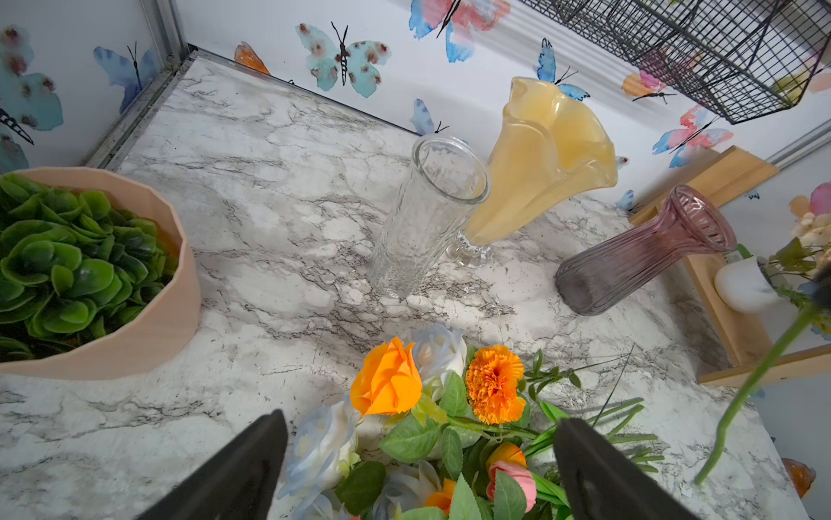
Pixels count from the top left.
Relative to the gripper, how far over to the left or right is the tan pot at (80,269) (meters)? 0.225 m left.
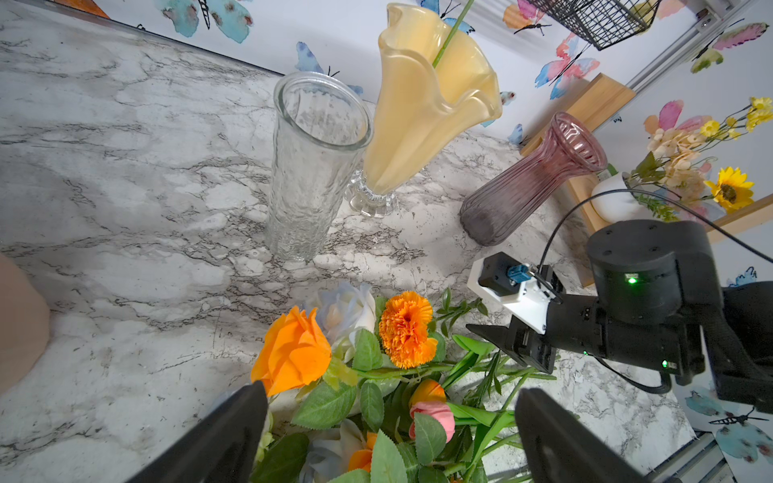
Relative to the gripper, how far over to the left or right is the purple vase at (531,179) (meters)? 0.204 m right.
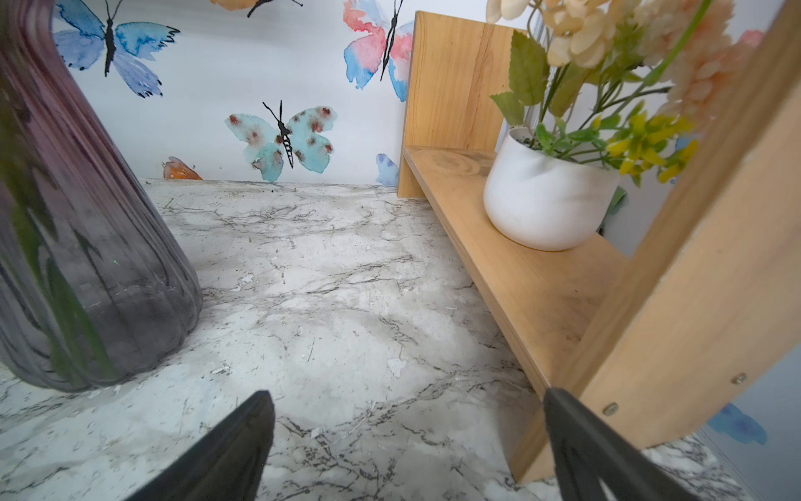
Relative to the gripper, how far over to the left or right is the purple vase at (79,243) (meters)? 0.164 m left.
